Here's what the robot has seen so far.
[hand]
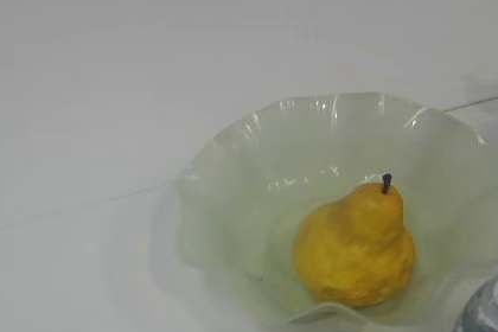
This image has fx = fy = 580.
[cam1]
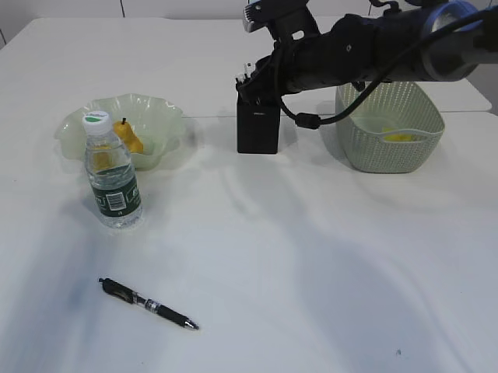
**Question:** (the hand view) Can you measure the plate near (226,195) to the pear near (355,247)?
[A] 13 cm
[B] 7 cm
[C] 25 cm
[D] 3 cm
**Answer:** A

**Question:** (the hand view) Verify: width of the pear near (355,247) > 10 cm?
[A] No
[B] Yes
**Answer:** A

